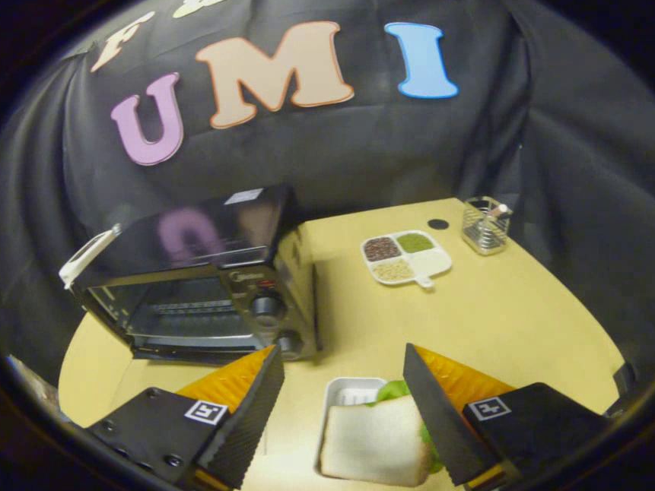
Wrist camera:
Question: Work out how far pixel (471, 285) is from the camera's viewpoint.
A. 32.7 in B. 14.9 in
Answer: B

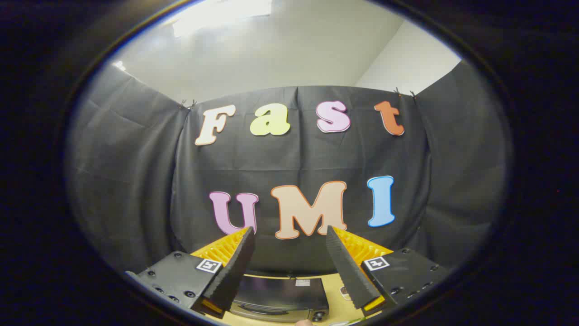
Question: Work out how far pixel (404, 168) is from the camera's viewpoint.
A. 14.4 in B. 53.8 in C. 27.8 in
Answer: C

